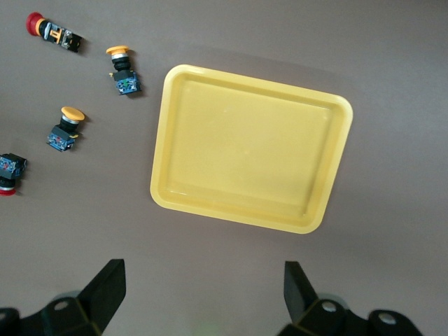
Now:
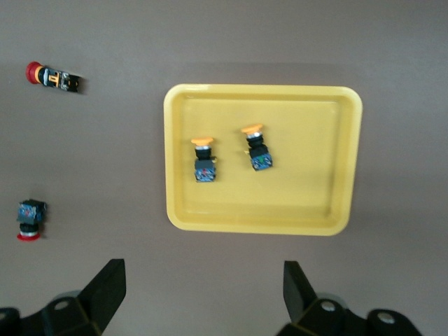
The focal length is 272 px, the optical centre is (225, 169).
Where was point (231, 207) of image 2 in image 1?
[212, 193]
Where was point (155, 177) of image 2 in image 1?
[143, 152]
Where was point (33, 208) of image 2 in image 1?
[13, 163]
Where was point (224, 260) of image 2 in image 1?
[197, 243]
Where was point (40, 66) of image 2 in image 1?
[43, 18]
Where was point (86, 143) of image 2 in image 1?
[78, 107]
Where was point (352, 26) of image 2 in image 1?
[356, 40]
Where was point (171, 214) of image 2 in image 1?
[154, 191]
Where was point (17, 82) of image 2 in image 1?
[14, 30]
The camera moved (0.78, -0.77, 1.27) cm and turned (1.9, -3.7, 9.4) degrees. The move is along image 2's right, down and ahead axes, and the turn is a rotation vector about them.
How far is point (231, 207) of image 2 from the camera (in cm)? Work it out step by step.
In image 1: (212, 193)
Lens distortion: small
Corrected for the turn = (212, 193) rotated by (-1.9, 3.7, -9.4) degrees = (234, 202)
Parallax in y = 202 − 207 = -5 px, too small to triangulate
Depth ≈ 52.9 cm
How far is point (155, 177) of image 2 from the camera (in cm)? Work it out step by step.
In image 1: (143, 152)
Lens distortion: small
Corrected for the turn = (143, 152) rotated by (-1.9, 3.7, -9.4) degrees = (161, 173)
Parallax in x = 161 − 155 = 6 px, too small to triangulate
Depth ≈ 52.4 cm
